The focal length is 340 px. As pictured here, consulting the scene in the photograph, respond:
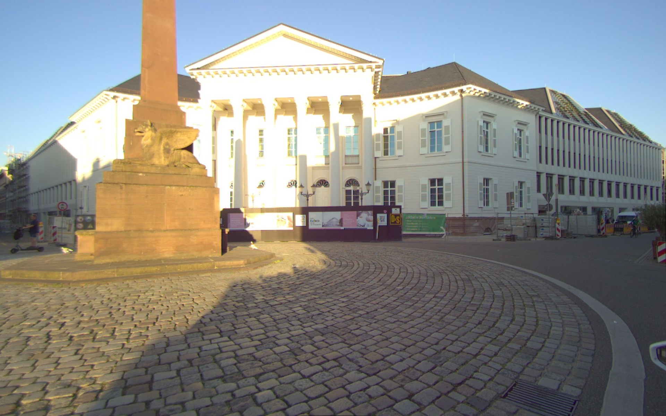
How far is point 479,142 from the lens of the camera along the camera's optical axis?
32.0 meters

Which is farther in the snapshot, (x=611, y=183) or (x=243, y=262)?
(x=611, y=183)

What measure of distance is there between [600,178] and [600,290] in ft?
160

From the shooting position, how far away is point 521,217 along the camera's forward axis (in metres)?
29.3

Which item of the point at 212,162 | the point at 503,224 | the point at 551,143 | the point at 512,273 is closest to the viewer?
the point at 512,273

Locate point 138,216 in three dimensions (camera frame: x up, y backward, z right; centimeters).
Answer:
(-14, -851, -490)

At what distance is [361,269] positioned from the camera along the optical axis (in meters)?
8.64

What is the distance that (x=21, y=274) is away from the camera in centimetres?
706

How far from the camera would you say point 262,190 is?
115ft

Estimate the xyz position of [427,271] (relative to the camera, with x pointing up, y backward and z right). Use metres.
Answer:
(-1.47, -8.58, 2.30)

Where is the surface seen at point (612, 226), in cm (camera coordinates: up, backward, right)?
(-152, -3444, 2789)

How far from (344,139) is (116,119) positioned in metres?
21.8

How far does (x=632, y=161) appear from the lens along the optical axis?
52.4 metres

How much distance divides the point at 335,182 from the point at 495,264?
70.2 ft

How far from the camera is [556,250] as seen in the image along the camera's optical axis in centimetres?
1518

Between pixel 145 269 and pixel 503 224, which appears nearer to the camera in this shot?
pixel 145 269

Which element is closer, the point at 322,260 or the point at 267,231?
the point at 322,260

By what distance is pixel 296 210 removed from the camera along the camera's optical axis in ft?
85.5

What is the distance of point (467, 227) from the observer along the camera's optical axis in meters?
31.0

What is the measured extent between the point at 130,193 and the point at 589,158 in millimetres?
53501

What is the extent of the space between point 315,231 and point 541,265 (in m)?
17.6

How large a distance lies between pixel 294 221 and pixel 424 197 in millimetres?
13614

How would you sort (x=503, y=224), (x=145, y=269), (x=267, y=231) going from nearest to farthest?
(x=145, y=269) < (x=267, y=231) < (x=503, y=224)
